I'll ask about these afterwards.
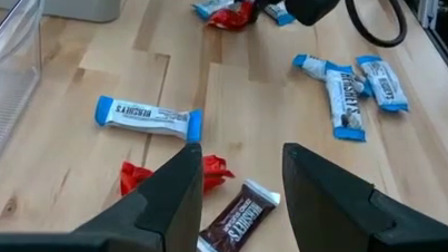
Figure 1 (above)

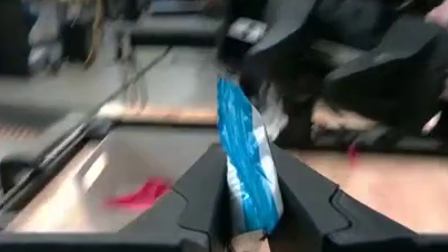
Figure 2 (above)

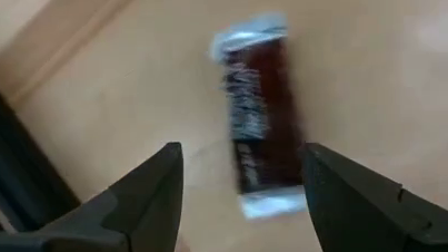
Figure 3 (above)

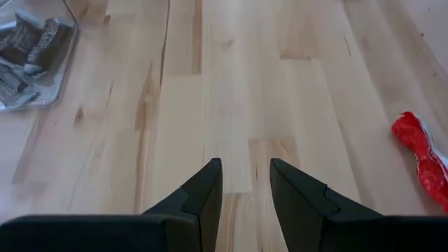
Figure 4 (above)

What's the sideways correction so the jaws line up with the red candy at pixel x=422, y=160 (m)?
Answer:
0.141 meters right or so.
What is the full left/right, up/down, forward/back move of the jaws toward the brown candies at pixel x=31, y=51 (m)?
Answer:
Approximately 0.231 meters left, 0.049 meters up and 0.171 meters forward.
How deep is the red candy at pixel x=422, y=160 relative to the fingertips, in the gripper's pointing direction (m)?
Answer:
The red candy at pixel x=422, y=160 is 0.058 meters ahead.
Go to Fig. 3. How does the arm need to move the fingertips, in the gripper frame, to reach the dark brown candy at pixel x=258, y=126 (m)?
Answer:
You'd move 0.007 meters right, 0.001 meters up and 0.020 meters forward.
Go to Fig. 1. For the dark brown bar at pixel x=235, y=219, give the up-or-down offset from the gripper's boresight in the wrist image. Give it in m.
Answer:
Looks like 0.117 meters down.
